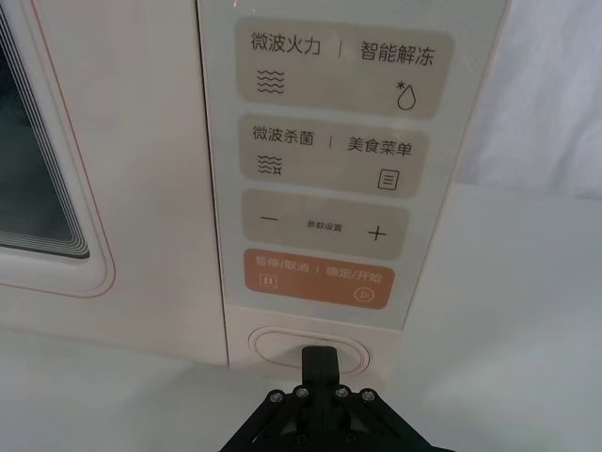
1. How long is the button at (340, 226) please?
5.8 centimeters
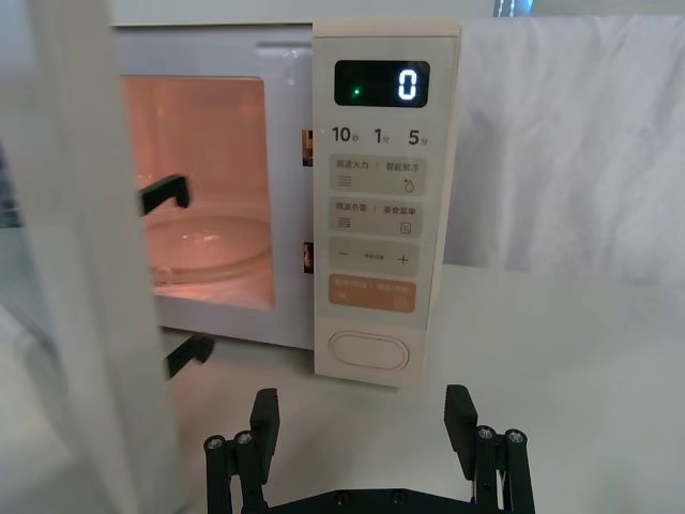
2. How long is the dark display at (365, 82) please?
5.2 centimeters
